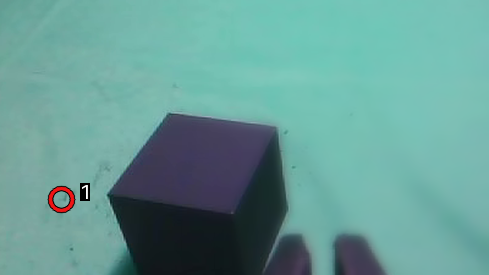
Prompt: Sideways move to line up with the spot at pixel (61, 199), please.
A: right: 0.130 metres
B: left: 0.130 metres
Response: B

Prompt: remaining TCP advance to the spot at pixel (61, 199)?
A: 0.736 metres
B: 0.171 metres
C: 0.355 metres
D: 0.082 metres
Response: B

